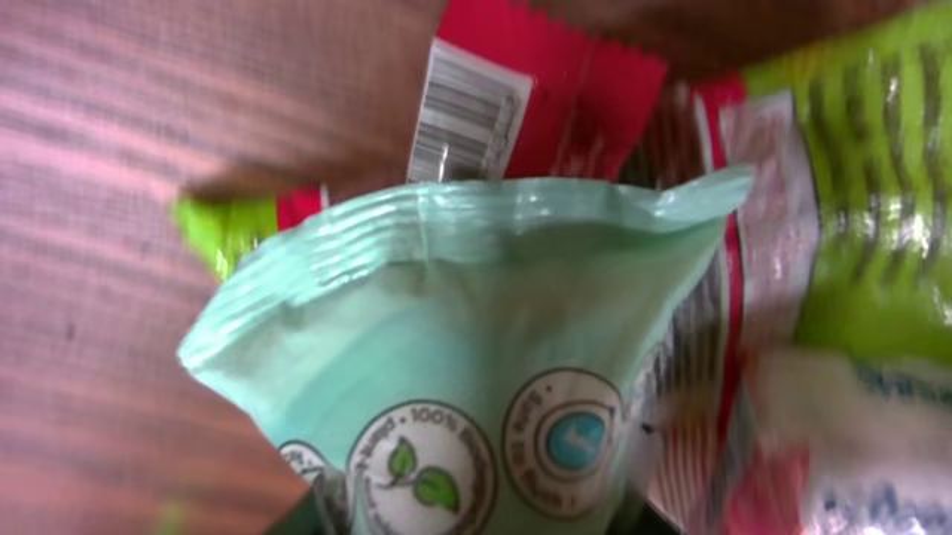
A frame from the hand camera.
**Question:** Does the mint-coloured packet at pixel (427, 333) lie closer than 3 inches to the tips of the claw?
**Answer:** Yes

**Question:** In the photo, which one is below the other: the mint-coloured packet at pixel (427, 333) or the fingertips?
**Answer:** The fingertips

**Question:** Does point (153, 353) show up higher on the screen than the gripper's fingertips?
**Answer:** Yes

